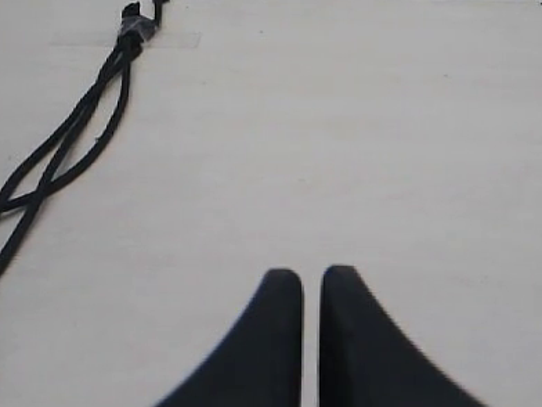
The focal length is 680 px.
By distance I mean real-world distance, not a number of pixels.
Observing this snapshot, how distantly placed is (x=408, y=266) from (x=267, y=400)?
0.320 meters

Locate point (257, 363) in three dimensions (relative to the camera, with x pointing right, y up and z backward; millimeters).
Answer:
(-2, -19, -84)

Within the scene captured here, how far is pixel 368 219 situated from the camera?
0.418 m

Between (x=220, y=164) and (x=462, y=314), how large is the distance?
0.196 m

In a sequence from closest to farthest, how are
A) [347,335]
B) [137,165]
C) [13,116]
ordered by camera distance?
[347,335] < [137,165] < [13,116]

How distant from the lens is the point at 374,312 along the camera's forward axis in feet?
0.326

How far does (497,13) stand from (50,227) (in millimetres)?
457

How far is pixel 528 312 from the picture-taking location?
355 millimetres

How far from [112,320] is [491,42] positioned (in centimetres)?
41.2

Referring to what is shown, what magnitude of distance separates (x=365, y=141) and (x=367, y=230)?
94 millimetres

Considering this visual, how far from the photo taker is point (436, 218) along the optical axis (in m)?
0.415

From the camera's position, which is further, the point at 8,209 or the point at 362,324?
the point at 8,209

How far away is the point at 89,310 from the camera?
37.3 cm

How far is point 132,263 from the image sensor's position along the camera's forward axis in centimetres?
39.9

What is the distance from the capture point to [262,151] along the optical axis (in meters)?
0.480

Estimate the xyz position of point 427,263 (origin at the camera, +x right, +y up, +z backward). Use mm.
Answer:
(88, -34, -385)

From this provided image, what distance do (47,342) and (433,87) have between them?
342 millimetres

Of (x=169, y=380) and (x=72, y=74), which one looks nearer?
(x=169, y=380)

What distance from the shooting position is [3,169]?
0.476m

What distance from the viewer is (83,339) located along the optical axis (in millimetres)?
358

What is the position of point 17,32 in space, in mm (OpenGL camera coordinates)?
(-243, 164, -654)

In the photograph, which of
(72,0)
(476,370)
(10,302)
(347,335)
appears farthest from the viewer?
(72,0)

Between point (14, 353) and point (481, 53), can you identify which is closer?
point (14, 353)
